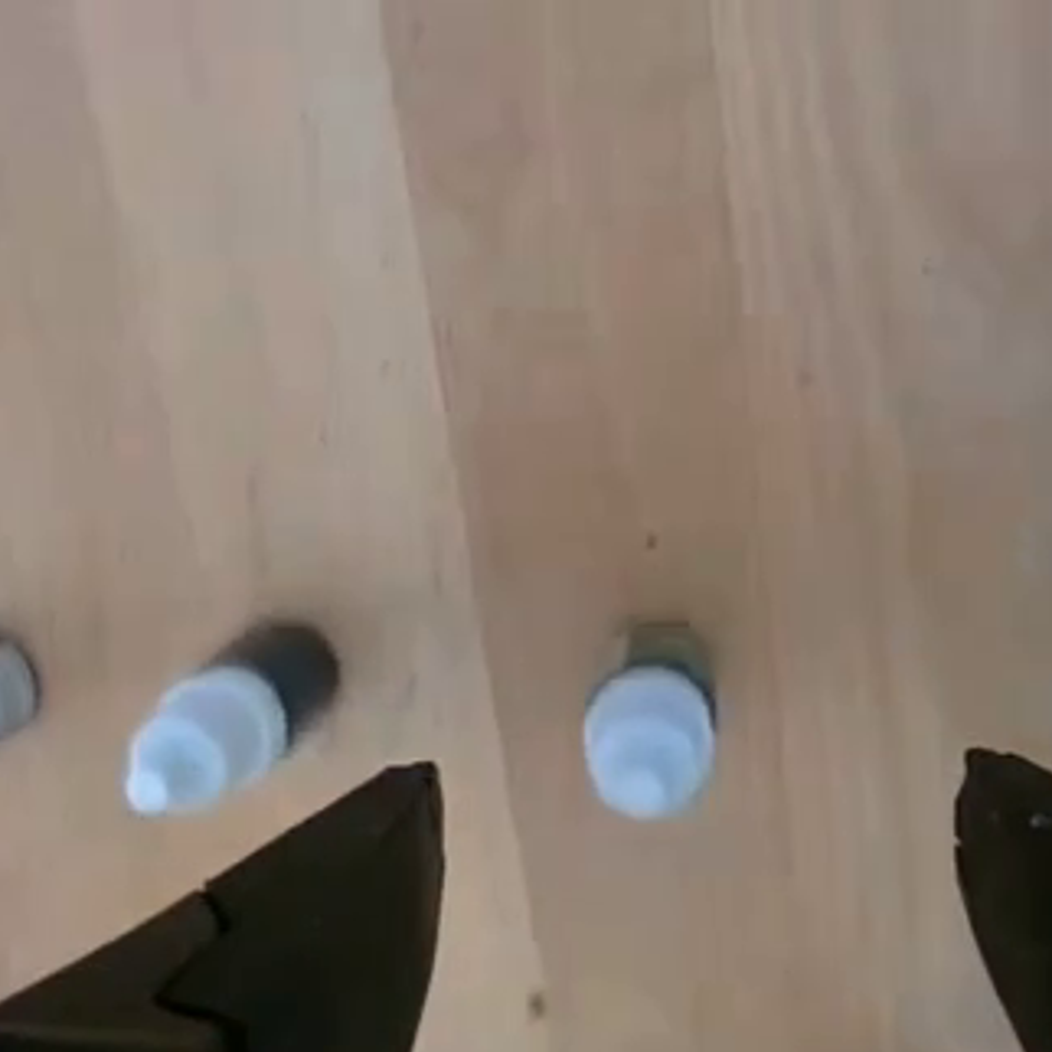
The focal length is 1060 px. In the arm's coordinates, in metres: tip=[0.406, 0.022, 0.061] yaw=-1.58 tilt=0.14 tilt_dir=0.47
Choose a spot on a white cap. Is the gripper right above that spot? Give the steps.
White cap: pixel (645, 720)
Spot straight below the gripper: (687, 698)
Gap right in the picture: about -0.005 m
Gap up in the picture: about -0.001 m
Picture right, in the arm's axes = (cos(yaw), sin(yaw)) = (cos(-1.58), sin(-1.58)) = (-0.009, -1.000)
Picture up, in the arm's axes = (-sin(yaw), cos(yaw)) = (1.000, -0.009)
Move = gap right * picture right + gap up * picture up = -0.005 * (-0.009, -1.000) + (-0.001) * (1.000, -0.009) = (-0.001, 0.005) m
Goal = tip + move = (0.406, 0.022) + (-0.001, 0.005) = (0.405, 0.027) m
Length of the move = sqrt((-0.001)^2 + 0.005^2) = 0.005 m
Lined up (within 0.02 m)? 0.005 < 0.02, so yes
